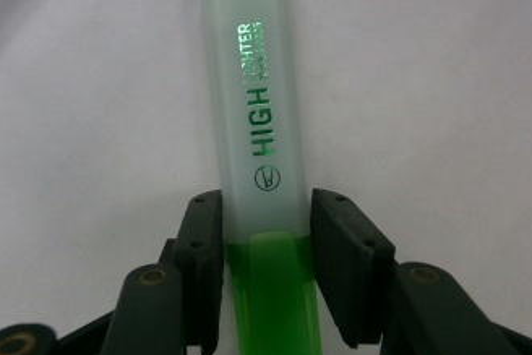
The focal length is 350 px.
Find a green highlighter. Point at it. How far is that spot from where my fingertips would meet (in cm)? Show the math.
Where the fingertips would meet: pixel (268, 218), depth ≈ 11.4 cm
Green highlighter: pixel (253, 91), depth ≈ 8.7 cm
Ahead = object depth - fingertip depth = 8.7 - 11.4 = -2.7 cm
Right of the fingertips ≈ -0.6 cm
Down from the fingertips ≈ -3.3 cm
Total distance = √(ahead² + right² + down²) = √((-2.7)² + (-0.6)² + (-3.3)²) = 4.3 cm
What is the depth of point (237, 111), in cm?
8.7
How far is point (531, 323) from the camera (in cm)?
11.3
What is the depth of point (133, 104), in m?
0.114
